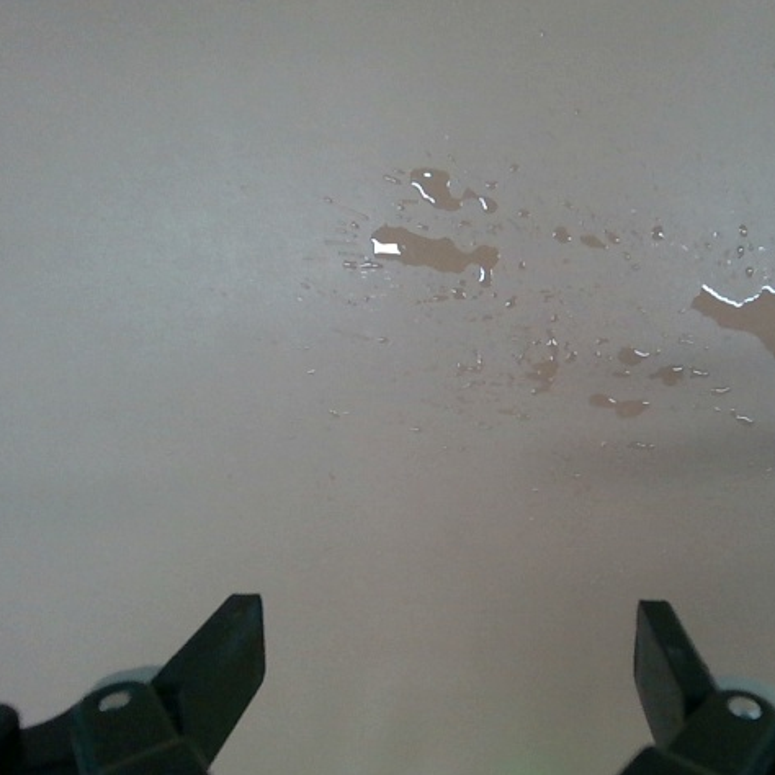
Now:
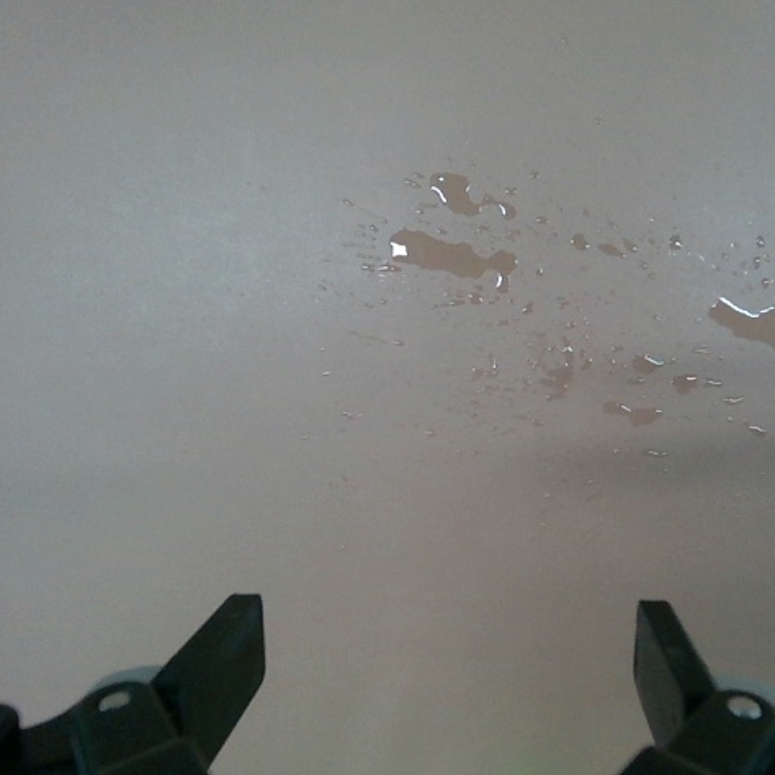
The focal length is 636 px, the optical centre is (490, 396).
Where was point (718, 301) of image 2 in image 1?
[702, 291]
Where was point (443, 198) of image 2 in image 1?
[424, 194]
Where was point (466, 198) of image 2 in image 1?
[447, 193]
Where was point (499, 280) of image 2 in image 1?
[482, 274]
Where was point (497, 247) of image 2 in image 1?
[479, 242]
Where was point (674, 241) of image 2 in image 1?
[656, 231]
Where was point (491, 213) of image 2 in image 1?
[472, 207]
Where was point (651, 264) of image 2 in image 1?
[634, 255]
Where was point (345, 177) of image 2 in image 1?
[325, 174]
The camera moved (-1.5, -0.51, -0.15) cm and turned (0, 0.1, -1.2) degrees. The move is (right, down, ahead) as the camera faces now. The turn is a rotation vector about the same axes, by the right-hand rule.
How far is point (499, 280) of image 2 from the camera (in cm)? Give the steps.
In image 1: (482, 274)
Lens distortion: small
Corrected for the turn = (482, 274) rotated by (0, -0.1, 1.2) degrees = (483, 274)
Shift in x = 483 - 499 = -16 px
Pixels from centre = 483 - 490 = -7 px
Depth = (focal length * move right - pixels from centre * move ahead) / shift = (636 * (-1.5) - (-7) * (-0.15)) / (-16) = (-954 - 1.05) / (-16) = -955.05 / (-16) = 59.7 cm
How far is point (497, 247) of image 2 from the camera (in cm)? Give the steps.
In image 1: (479, 242)
Lens distortion: small
Corrected for the turn = (479, 242) rotated by (0, -0.1, 1.2) degrees = (481, 242)
Shift in x = 481 - 497 = -16 px
Pixels from centre = 481 - 490 = -9 px
Depth = (focal length * move right - pixels from centre * move ahead) / shift = (636 * (-1.5) - (-9) * (-0.15)) / (-16) = (-954 - 1.35) / (-16) = -955.35 / (-16) = 59.7 cm
